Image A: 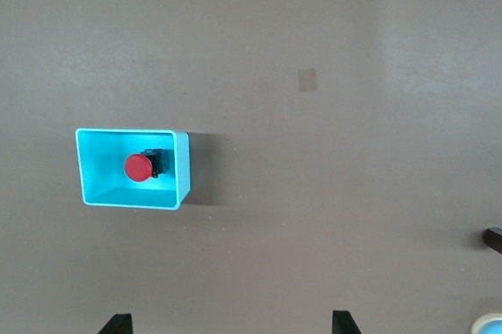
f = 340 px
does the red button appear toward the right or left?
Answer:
left
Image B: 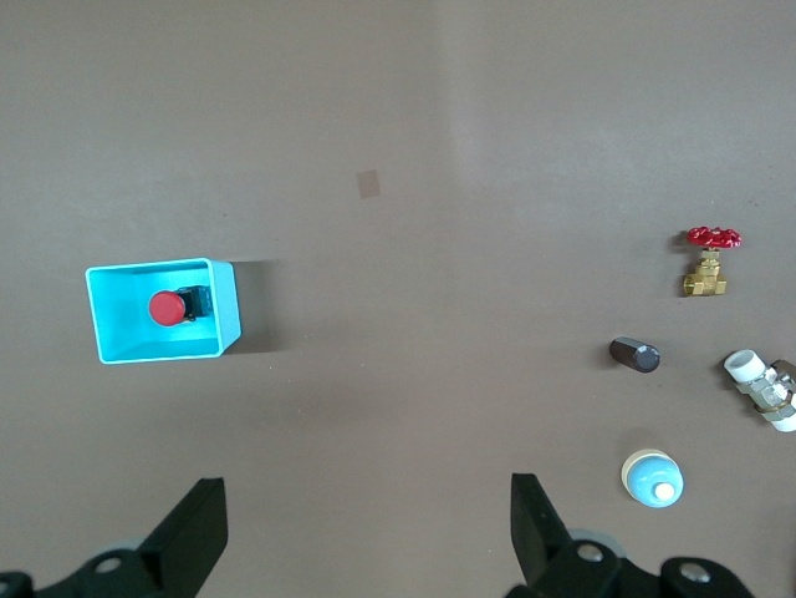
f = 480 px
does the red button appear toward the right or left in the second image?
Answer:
left
